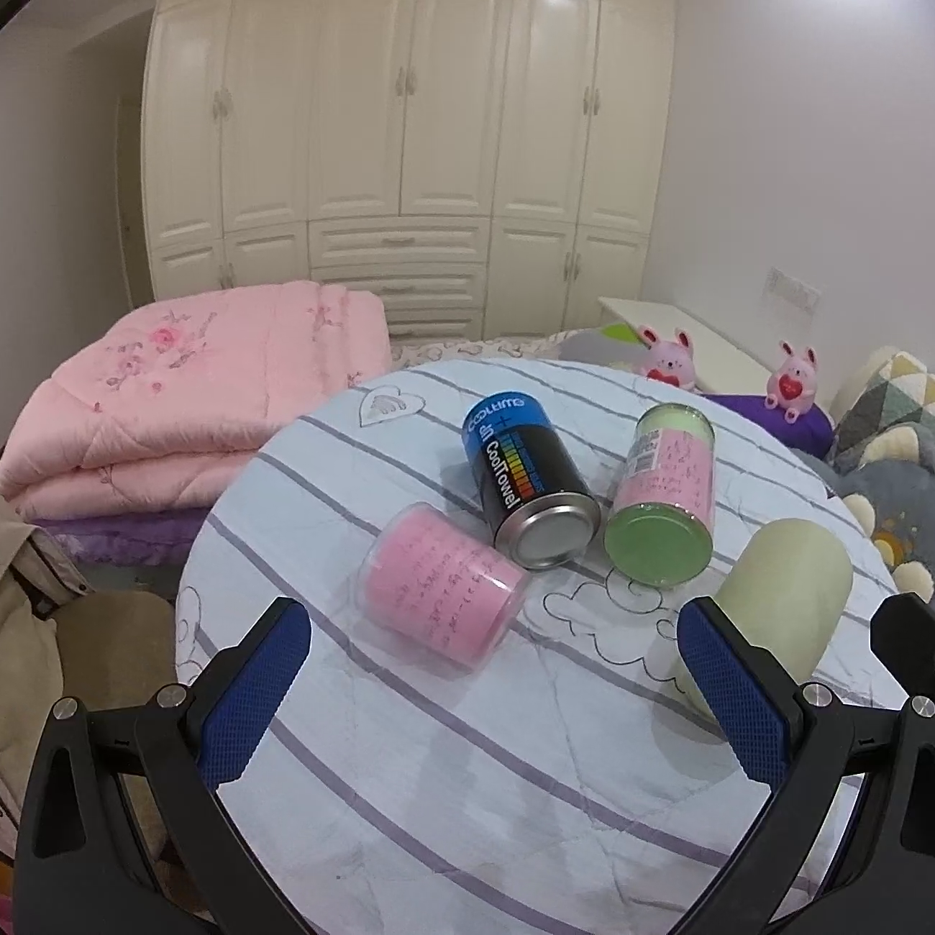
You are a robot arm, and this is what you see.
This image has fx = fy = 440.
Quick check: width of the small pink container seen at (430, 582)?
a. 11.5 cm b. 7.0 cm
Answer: b.
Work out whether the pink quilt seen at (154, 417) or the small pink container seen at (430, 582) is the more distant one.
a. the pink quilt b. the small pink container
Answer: a.
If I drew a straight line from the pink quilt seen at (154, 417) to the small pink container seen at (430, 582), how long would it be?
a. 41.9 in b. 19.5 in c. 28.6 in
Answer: c.
